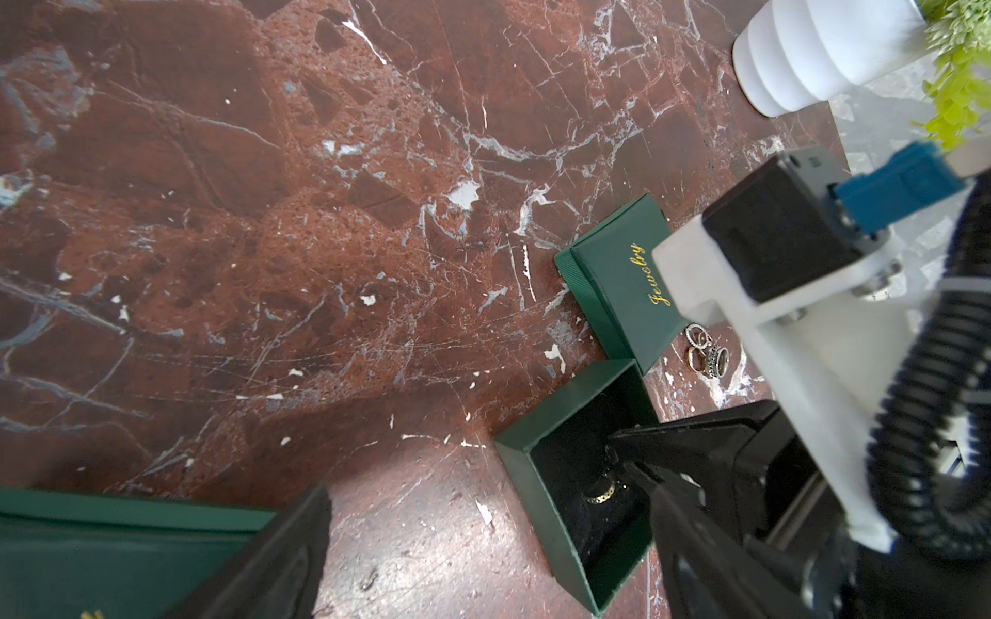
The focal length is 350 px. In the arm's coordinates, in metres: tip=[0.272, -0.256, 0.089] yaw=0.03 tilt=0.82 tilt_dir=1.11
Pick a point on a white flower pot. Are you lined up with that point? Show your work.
White flower pot: pixel (803, 53)
Where the gripper would land if lowered straight down: (418, 460)
Error right in the picture ≈ 0.315 m
Error up in the picture ≈ 0.305 m
Picture right, in the arm's axes = (cos(yaw), sin(yaw)) = (cos(0.03), sin(0.03)) = (1.000, 0.030)
Picture up, in the arm's axes = (-sin(yaw), cos(yaw)) = (-0.030, 1.000)
Move = error right × picture right + error up × picture up = 0.315 × (1.000, 0.030) + 0.305 × (-0.030, 1.000) = (0.306, 0.314) m
Target = tip + move = (0.272, -0.256) + (0.306, 0.314) = (0.578, 0.058) m
Distance to move = √(0.306² + 0.314²) = 0.438 m
Lined up (within 0.02 m)? 0.438 ≥ 0.02, so no
